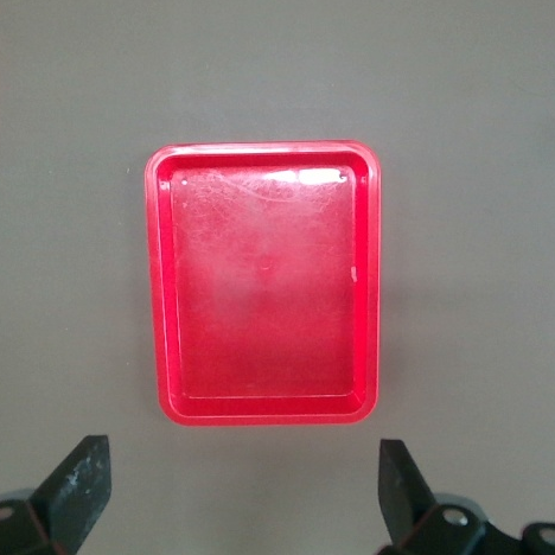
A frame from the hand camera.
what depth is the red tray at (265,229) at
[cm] The red tray at (265,229) sits about 55.3 cm away.
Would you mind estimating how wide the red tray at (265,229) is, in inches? It's about 10.5 in across.
